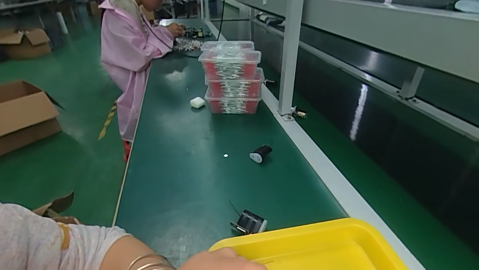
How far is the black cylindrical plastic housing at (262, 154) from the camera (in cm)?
56.1
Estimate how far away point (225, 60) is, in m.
0.70
